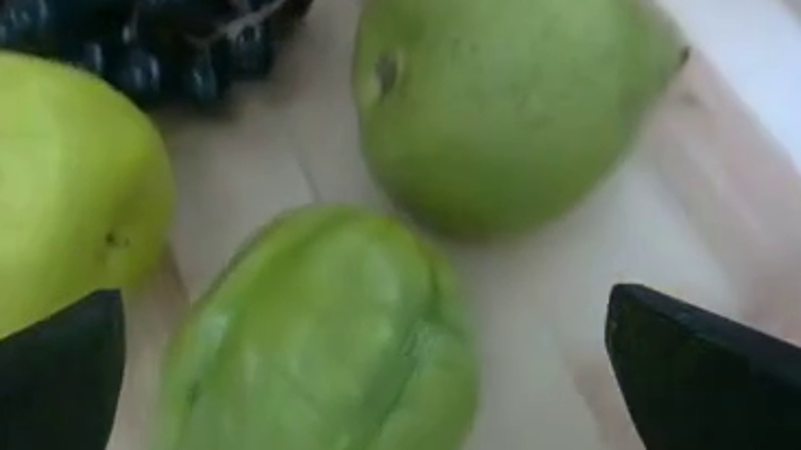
- Excluding the object nearer the left edge of the view, which one remains, the green pear-like fruit seen at (x=520, y=57) or the yellow-green fruit seen at (x=1, y=182)?
- the green pear-like fruit
- Would shifting the green pear-like fruit seen at (x=520, y=57) to the left, in the camera's view, reduce its clearance from the yellow-green fruit seen at (x=1, y=182)?
- yes
- Cropping slivers off the image's upper edge, which object is lost sooner, the green pear-like fruit seen at (x=520, y=57) or the yellow-green fruit seen at (x=1, y=182)?
- the green pear-like fruit
